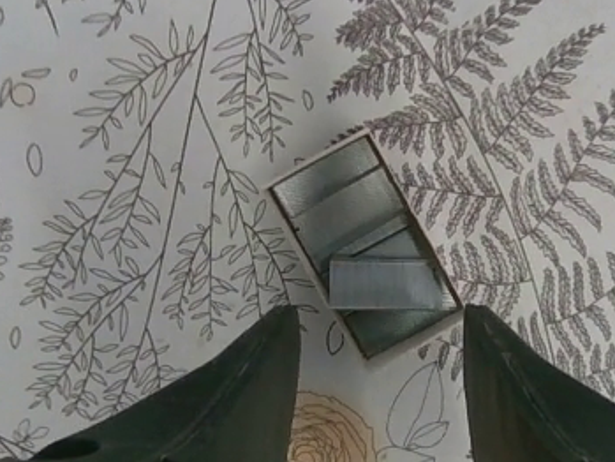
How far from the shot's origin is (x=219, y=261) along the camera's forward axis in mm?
185

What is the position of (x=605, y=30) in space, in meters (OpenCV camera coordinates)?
(0.077, -0.052, 0.171)

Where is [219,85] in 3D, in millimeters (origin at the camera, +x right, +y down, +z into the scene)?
(-22, -37, 180)

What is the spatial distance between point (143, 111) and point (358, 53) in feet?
0.186

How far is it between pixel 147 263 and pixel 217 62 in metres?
0.055

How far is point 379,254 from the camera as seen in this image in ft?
0.578

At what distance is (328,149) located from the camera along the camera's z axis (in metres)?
0.175

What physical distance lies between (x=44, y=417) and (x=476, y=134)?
0.138 meters

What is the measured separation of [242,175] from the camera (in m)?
0.182

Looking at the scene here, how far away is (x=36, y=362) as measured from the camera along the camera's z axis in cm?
19.2

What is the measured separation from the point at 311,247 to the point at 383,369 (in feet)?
0.129

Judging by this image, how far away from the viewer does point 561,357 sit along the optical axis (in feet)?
0.598

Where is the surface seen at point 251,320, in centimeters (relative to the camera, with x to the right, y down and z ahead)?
(-1.5, 2.4, 18.7)

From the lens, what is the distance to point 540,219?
0.178 m

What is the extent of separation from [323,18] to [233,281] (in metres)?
0.072

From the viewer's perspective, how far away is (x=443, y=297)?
0.179m

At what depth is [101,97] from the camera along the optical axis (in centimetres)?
18.2

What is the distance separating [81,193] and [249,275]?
4.8cm
